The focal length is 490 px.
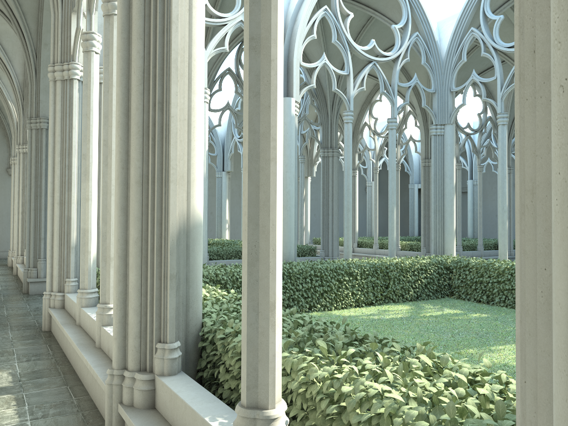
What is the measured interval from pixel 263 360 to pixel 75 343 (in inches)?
148

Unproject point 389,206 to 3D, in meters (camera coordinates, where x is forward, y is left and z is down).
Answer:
(11.18, -2.39, -0.14)

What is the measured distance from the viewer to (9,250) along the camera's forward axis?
18.5 m

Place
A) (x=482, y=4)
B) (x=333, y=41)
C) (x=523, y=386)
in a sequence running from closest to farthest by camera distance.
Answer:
(x=523, y=386), (x=333, y=41), (x=482, y=4)

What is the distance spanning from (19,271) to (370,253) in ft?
43.5

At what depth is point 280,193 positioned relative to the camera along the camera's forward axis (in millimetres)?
2346

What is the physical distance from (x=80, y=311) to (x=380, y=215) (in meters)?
29.2

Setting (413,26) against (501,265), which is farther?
(413,26)

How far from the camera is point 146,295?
3.53 m

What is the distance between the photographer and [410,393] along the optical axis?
2124 mm

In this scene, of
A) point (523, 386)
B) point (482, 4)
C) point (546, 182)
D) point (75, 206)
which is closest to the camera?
point (546, 182)

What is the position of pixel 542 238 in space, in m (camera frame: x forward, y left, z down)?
(1.03, -0.54, 0.05)

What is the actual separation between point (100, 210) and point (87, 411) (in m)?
3.95

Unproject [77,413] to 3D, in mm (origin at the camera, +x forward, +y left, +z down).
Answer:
(4234, 1778, 1726)

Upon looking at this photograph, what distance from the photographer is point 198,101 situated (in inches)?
150

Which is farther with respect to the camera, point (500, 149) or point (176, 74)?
point (500, 149)

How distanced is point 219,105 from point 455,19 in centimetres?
1423

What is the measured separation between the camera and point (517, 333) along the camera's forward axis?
1.19 metres

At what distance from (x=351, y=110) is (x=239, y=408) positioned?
897 cm

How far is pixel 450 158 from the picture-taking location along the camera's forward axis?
11.8 meters

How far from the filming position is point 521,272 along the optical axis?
117 cm

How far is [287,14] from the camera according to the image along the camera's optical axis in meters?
10.2

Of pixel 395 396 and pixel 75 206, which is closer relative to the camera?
pixel 395 396
